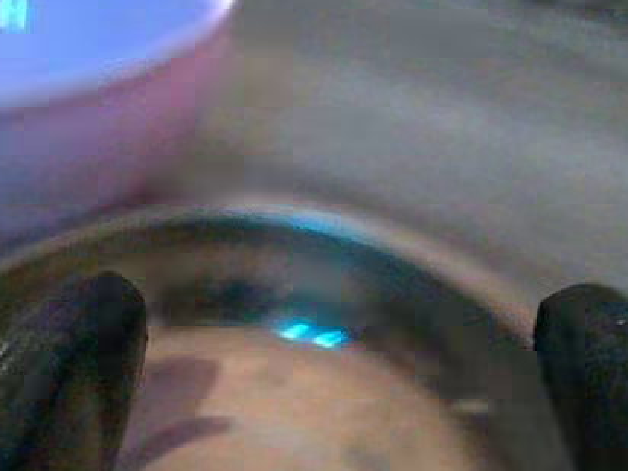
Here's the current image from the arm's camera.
Q1. What distance is pixel (38, 410) from the camera at? Measure in cm.
A1. 6.1

Q2. Please tell me the depth of pixel (611, 179) as seen from the camera. Measure in cm.
A2. 23.9

Q3. In the actual world, pixel (145, 464) is how far from pixel (622, 432)? Measure in cm.
A3. 9.1

Q4. farther from camera: pixel (422, 165) than pixel (232, 371)?
A4. Yes

Q5. Taking 30 centimeters as the threshold, is pixel (145, 464) beyond it from the camera?
A5. No

Q6. I want to know how far pixel (622, 432) is from the camera. Measure in cm.
A6. 7.1

Q7. Measure the straight-line distance from pixel (38, 410) to pixel (422, 165). Measure in cm.
A7. 18.8

